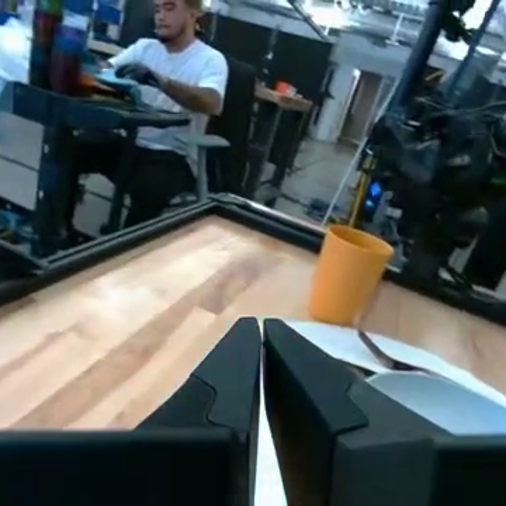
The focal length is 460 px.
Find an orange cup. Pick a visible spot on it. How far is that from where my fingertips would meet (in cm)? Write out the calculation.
Where the fingertips would meet: at (261, 336), depth ≈ 11.0 cm
Orange cup: at (353, 257), depth ≈ 49.3 cm
Forward = object depth - fingertip depth = 49.3 - 11.0 = 38.3 cm
Right of the fingertips ≈ 13.6 cm
Down from the fingertips ≈ -1.8 cm
Distance = √(forward² + right² + down²) = √(38.3² + 13.6² + (-1.8)²) = 40.7 cm
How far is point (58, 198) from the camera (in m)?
1.405
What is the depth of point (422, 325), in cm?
57.0
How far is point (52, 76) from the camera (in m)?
1.236
